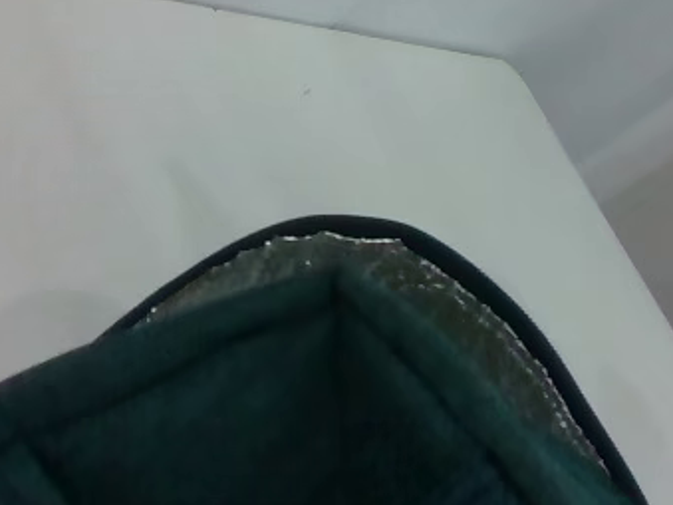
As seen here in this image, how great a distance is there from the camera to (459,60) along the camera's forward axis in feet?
2.717

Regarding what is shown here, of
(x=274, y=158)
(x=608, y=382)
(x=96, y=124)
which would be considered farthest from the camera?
(x=608, y=382)

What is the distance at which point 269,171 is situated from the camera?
1.844 feet

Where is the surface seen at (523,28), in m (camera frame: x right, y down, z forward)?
(0.129, -0.155, 0.837)

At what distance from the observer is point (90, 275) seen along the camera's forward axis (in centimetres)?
42.9

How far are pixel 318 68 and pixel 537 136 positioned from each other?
10.55 inches

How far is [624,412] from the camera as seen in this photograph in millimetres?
730

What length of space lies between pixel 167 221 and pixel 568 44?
51.8 cm

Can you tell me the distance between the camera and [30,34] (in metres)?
0.478

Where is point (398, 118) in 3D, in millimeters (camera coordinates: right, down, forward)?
(36, -78, 704)

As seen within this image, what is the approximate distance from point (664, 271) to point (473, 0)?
0.813m

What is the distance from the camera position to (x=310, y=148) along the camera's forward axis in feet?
1.983

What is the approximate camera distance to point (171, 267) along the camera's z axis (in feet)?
1.531

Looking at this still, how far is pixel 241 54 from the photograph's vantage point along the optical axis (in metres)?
0.600

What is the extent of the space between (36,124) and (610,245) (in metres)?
0.524

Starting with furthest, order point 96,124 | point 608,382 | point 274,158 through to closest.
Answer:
1. point 608,382
2. point 274,158
3. point 96,124

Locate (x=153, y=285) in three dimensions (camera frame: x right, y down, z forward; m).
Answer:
(-0.068, 0.012, 0.452)

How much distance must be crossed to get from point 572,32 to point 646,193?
2.063 ft

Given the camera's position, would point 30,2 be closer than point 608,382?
Yes

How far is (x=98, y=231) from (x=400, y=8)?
0.322 meters

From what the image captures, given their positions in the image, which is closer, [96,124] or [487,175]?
[96,124]

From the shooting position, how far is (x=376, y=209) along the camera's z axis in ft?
2.038
